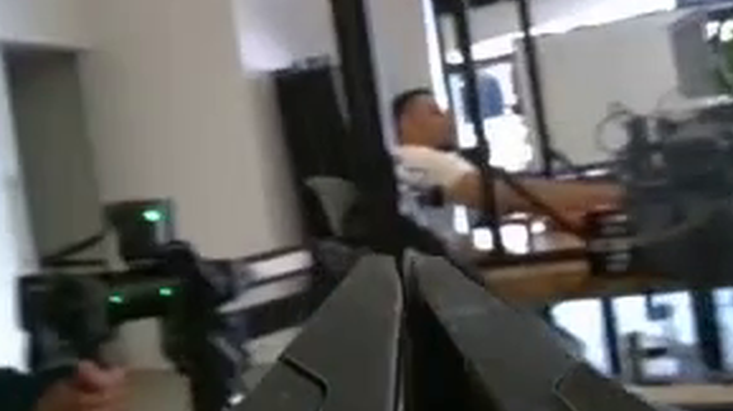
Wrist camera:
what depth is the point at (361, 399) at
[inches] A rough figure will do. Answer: About 3 in
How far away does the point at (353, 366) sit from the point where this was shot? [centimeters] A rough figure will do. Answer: About 8 cm
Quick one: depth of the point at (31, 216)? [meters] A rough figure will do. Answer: About 4.40 m
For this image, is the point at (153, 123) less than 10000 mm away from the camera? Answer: Yes
